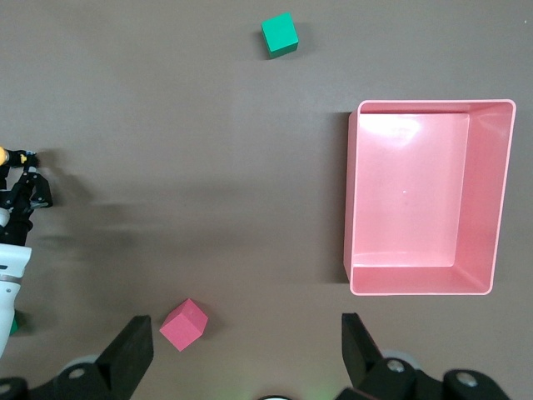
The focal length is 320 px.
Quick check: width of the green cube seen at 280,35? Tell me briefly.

Close to 5.1cm.

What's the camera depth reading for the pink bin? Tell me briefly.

I'd say 60.7cm.

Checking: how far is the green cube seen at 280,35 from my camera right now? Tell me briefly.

I'd estimate 52.6cm.

